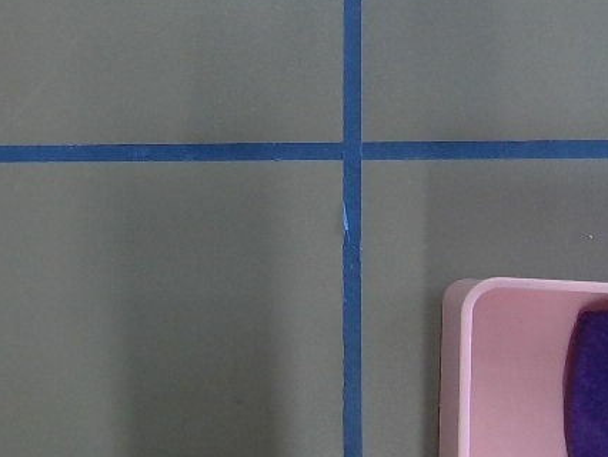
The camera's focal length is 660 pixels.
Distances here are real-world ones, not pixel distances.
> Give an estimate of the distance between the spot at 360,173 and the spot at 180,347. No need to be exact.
about 6 inches
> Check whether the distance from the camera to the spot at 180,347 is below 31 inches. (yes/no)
yes
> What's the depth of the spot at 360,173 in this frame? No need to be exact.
about 15 inches
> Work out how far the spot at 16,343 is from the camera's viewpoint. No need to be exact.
about 15 inches
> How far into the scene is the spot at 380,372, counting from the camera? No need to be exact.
about 15 inches
